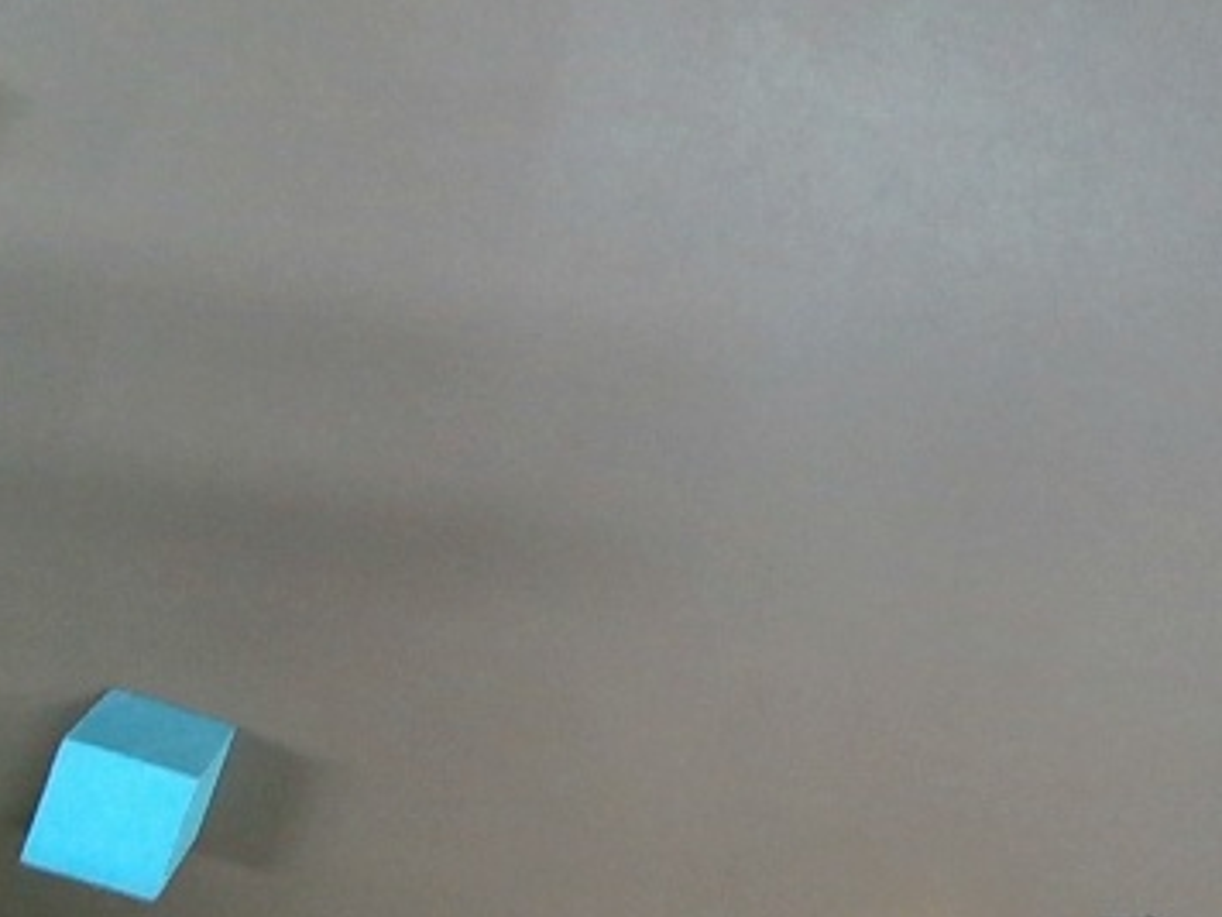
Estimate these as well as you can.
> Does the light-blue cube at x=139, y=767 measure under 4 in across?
Yes
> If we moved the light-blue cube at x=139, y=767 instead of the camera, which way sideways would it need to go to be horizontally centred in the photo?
Right
